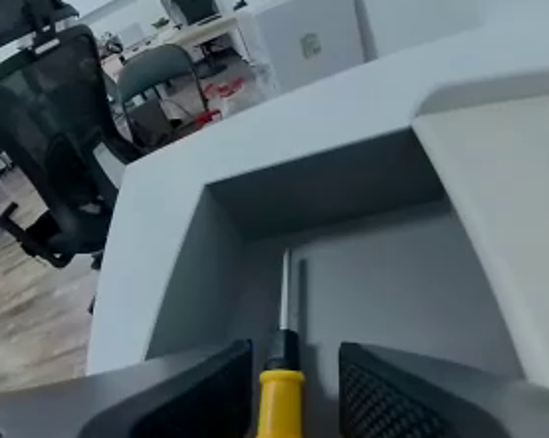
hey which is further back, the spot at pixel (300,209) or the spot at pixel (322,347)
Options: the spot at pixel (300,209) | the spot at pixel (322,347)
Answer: the spot at pixel (300,209)
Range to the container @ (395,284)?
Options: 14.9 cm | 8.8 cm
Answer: 14.9 cm
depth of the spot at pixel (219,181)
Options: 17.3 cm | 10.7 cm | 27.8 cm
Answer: 17.3 cm
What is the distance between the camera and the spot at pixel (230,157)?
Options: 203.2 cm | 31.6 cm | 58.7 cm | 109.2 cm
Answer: 31.6 cm
